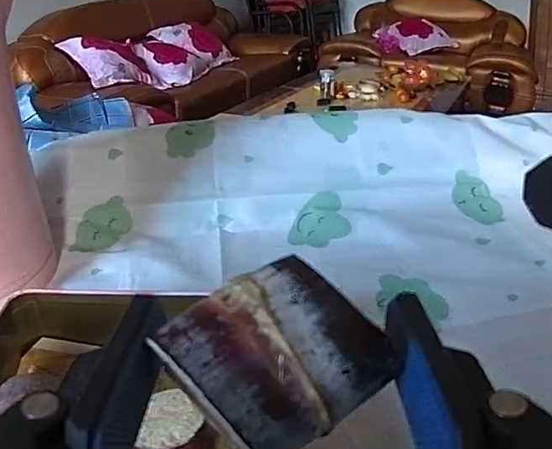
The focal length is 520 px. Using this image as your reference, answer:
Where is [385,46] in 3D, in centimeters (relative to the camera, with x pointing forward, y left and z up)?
(335.8, -76.9, 122.9)

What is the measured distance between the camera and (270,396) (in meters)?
0.09

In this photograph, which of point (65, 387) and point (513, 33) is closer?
point (65, 387)

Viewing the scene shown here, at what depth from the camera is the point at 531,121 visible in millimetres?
475

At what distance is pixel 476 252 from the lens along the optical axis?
36.5cm

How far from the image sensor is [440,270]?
346 millimetres

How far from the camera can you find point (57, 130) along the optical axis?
1.31 meters

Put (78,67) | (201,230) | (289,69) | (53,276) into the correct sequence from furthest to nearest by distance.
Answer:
(289,69) → (78,67) → (201,230) → (53,276)

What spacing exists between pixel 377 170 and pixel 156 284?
0.22 meters

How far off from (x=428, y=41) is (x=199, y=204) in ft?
10.79

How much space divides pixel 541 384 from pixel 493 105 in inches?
126.02

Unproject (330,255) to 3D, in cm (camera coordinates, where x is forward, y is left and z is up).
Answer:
(37.3, -4.0, -2.3)

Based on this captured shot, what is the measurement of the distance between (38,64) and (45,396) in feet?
8.35

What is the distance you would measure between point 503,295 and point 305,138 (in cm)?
22.2

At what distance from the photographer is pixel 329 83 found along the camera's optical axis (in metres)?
1.99

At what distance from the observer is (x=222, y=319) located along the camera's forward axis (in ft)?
0.31

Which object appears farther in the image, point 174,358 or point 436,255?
point 436,255

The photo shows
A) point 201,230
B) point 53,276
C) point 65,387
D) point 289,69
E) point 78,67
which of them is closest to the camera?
point 65,387

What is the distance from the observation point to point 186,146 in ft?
1.44

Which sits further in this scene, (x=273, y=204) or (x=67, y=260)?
(x=273, y=204)

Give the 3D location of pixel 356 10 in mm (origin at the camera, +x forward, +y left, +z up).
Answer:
(4194, -714, 1872)

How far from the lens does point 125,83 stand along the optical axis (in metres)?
2.25

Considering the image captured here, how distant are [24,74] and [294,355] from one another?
2.55 m
